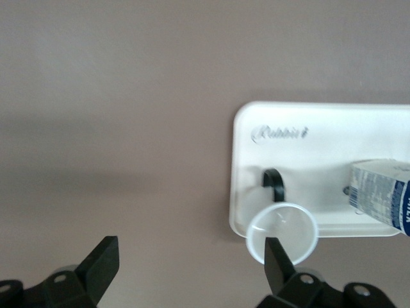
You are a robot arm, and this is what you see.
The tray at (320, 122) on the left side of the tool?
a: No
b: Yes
a
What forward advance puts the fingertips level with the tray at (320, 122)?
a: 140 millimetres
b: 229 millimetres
b
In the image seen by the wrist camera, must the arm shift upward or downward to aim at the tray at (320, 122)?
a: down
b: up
b
